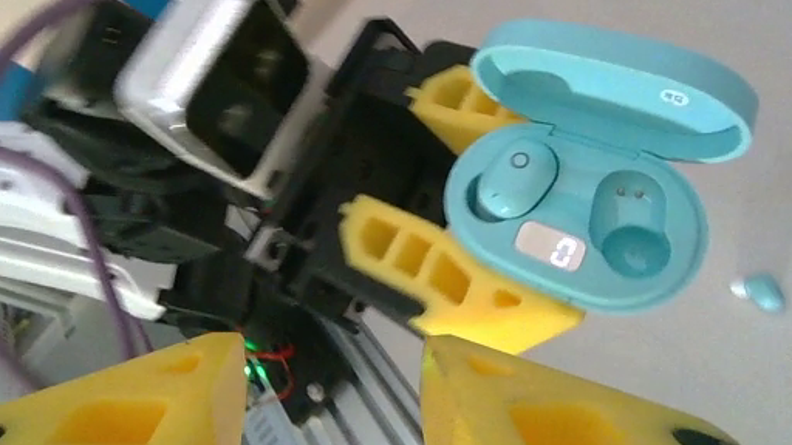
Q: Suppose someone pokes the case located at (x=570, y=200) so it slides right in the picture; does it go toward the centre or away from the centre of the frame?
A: Away from the centre
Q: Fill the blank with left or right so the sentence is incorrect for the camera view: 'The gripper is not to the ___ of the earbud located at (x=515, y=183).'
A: Left
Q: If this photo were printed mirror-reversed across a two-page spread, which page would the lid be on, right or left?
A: Left
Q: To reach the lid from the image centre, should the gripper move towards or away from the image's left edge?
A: Away from
